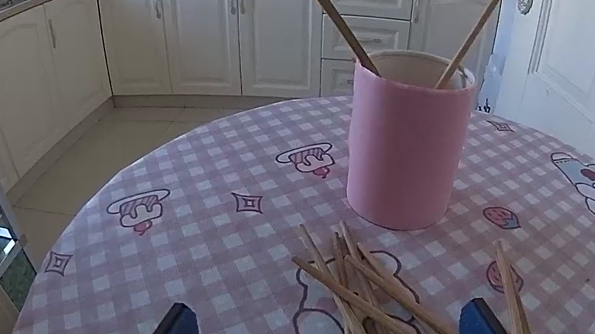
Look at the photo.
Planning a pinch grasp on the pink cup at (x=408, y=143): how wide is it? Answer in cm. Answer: 8
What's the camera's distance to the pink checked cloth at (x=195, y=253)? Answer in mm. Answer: 255
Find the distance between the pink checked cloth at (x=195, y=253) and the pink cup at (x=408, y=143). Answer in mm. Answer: 155
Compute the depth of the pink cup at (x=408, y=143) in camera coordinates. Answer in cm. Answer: 24
